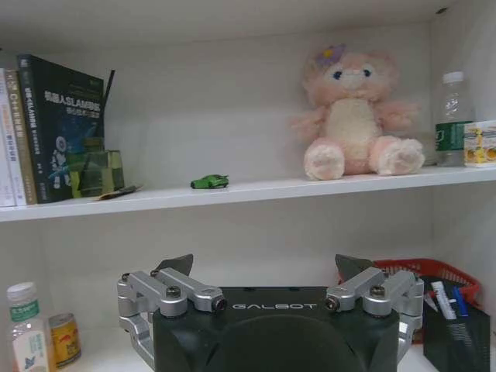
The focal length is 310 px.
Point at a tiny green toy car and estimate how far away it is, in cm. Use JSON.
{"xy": [210, 182], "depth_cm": 55.1}
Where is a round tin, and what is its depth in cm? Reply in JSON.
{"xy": [63, 340], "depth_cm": 61.8}
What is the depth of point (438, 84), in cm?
67.6
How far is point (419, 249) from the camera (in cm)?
75.3
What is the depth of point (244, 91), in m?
0.70
